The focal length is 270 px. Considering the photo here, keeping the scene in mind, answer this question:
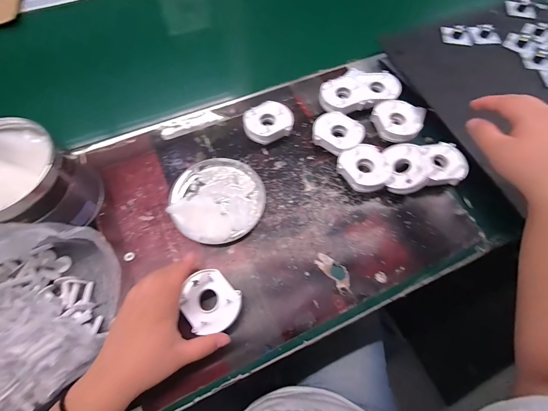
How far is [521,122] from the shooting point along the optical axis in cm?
27.0

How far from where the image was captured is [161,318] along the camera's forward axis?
0.276 meters

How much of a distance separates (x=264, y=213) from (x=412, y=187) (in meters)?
0.207

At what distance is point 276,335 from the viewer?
32.3cm

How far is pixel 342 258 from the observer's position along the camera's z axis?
0.362 meters

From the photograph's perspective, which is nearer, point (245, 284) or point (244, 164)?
point (245, 284)

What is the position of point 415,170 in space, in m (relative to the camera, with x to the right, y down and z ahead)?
(0.194, -0.048, 0.373)

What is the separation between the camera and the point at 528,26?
50.4cm

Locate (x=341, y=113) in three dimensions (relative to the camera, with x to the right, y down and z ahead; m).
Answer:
(0.104, -0.141, 0.419)

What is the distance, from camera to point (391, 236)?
0.380 m

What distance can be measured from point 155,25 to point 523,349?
99.6 centimetres

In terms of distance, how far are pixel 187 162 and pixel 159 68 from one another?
2.134ft

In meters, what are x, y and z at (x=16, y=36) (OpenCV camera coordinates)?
(-0.569, -0.373, 0.601)

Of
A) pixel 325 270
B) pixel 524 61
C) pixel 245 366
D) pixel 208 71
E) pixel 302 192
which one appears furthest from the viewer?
pixel 208 71

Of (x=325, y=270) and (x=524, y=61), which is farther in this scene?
(x=524, y=61)

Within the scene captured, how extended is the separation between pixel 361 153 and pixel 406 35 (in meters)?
0.270

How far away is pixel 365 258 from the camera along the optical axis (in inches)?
14.28

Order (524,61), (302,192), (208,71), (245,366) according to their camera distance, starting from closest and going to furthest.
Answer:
1. (245,366)
2. (302,192)
3. (524,61)
4. (208,71)

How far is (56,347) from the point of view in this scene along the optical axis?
0.292 metres

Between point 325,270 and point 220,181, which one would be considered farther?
point 220,181

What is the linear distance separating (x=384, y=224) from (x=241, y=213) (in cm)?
20.2

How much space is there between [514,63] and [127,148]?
0.667 meters

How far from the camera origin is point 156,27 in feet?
2.515
